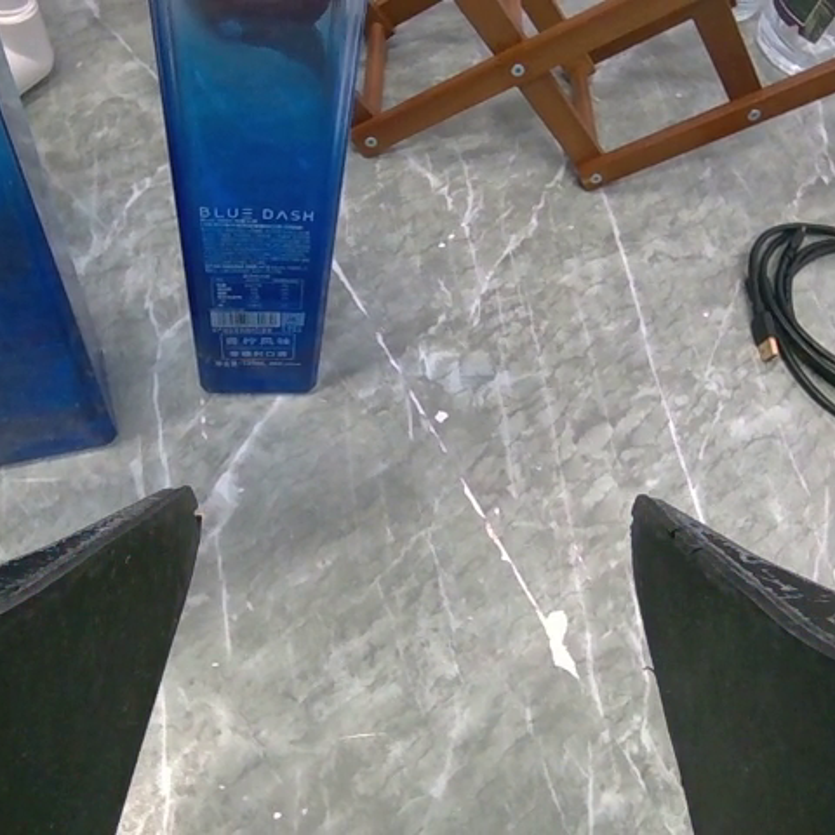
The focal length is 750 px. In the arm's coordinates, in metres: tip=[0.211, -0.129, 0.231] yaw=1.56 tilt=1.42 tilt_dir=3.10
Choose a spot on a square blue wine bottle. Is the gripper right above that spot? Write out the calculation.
Square blue wine bottle: at (258, 56)
Going straight down, the gripper lands at: (321, 702)
Gap right in the picture ~ -0.051 m
Gap up in the picture ~ 0.144 m
Picture right, in the arm's axes = (cos(yaw), sin(yaw)) = (cos(1.56), sin(1.56)) = (0.011, 1.000)
Picture up, in the arm's axes = (-sin(yaw), cos(yaw)) = (-1.000, 0.011)
Move = gap right * picture right + gap up * picture up = -0.051 * (0.011, 1.000) + 0.144 * (-1.000, 0.011) = (-0.145, -0.049) m
Goal = tip + move = (0.211, -0.129) + (-0.145, -0.049) = (0.066, -0.178) m
Distance to move = sqrt((-0.145)**2 + (-0.049)**2) = 0.153 m
Lined up (within 0.02 m)? 0.153 >= 0.02, so no
